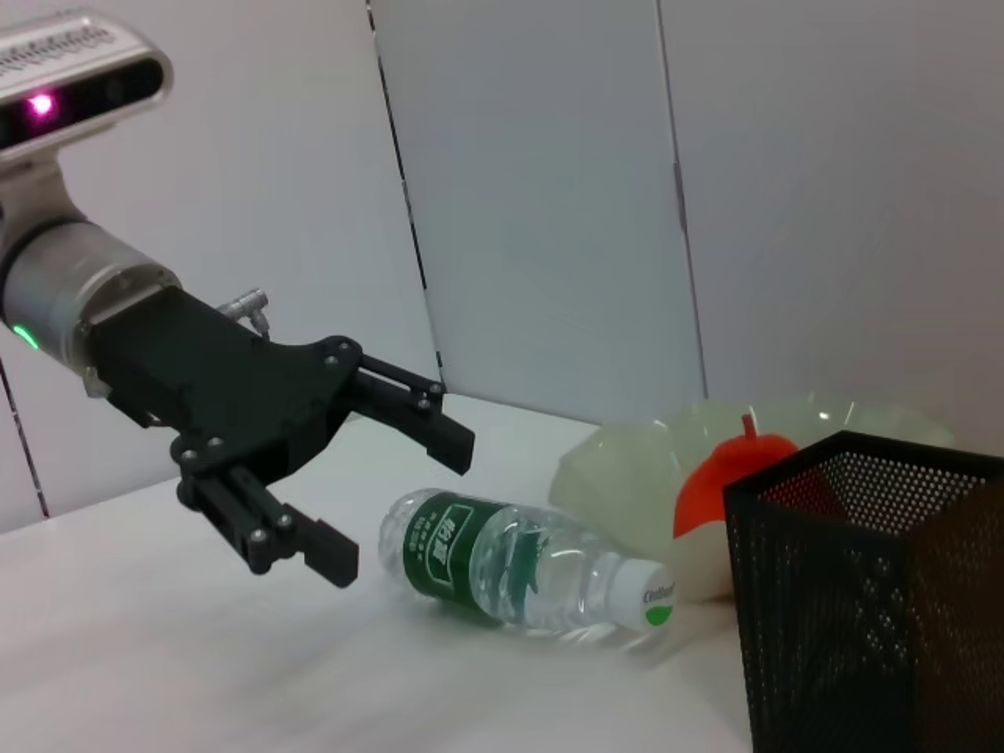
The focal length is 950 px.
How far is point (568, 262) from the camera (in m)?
0.781
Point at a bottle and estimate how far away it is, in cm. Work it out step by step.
Position in the image: (524, 565)
Edges: (516, 623), (538, 509)
Size in pixels = √((538 − 516)² + (623 − 509)²) = 116 px
Physical size ≈ 6.0 cm
Distance = focal length × physical size ÷ size in pixels = 950 × 6.0 ÷ 116 = 49.1 cm
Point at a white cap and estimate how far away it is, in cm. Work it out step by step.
Position in the image: (643, 592)
Edges: (632, 629), (653, 562)
Size in pixels = √((653 − 632)² + (629 − 562)²) = 70 px
Physical size ≈ 3.2 cm
Distance = focal length × physical size ÷ size in pixels = 950 × 3.2 ÷ 70 = 43.4 cm
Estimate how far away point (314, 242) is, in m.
0.931
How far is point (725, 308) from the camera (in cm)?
64.9
